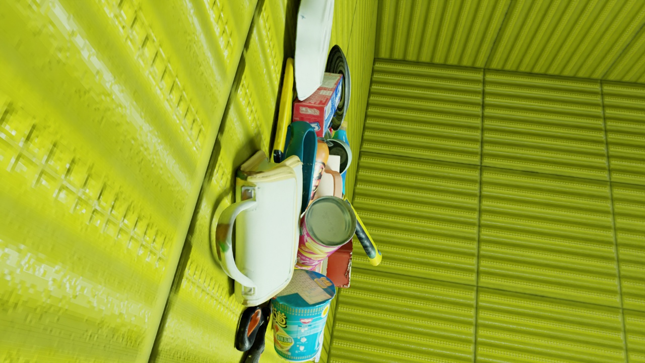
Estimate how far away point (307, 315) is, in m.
0.638
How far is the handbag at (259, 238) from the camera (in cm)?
52.2
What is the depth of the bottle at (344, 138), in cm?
125.4
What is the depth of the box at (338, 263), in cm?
100.0
